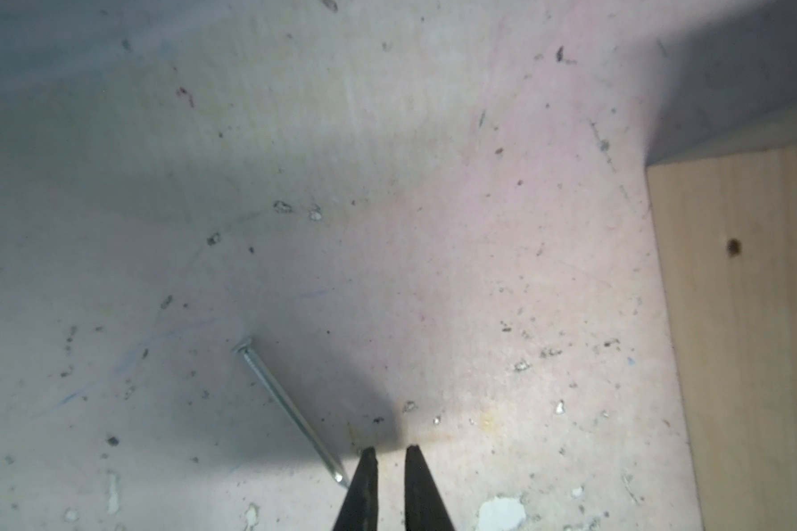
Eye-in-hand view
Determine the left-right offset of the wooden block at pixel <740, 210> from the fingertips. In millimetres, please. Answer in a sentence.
The left/right displacement of the wooden block at pixel <740, 210> relative to the tool tip is 78 millimetres to the right.
